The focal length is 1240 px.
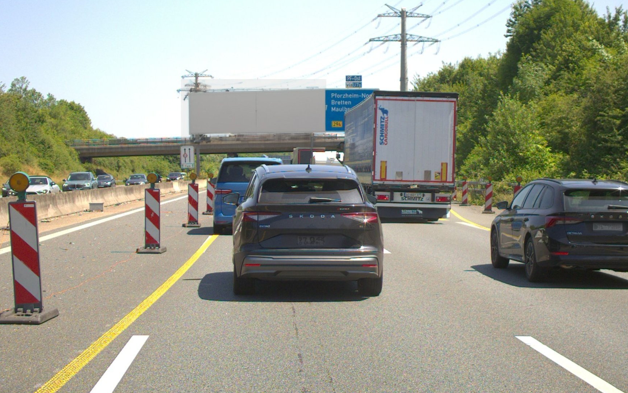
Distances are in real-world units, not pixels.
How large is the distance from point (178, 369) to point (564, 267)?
8.03m

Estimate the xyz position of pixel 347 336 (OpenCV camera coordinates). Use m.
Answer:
(0.31, 1.29, 11.50)

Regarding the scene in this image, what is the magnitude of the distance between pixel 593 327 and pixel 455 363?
3.06 m

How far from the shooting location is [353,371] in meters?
9.59

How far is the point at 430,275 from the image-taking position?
18648 mm

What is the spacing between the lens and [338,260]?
46.1ft

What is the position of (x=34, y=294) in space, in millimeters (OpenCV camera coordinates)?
(-2806, 973, 12465)

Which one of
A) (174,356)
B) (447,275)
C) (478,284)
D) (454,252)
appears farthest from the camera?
(454,252)

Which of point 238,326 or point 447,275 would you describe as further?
point 447,275

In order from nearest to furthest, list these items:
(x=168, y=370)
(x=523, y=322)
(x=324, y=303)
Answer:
(x=168, y=370) → (x=523, y=322) → (x=324, y=303)

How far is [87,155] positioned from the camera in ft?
41.4

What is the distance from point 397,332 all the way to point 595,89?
61.6 m

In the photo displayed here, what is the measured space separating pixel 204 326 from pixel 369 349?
7.04 feet

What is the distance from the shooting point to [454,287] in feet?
54.4

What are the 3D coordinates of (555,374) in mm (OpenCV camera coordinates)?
(1843, 1350, 9490)

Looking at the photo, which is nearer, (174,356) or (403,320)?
(174,356)

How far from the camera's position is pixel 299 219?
14.0 meters

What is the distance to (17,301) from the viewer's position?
14.4 m

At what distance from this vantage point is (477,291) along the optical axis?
15918 millimetres

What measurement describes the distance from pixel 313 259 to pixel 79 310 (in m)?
2.66

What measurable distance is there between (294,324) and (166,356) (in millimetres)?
2366

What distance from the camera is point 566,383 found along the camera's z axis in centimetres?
908

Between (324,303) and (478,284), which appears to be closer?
(324,303)
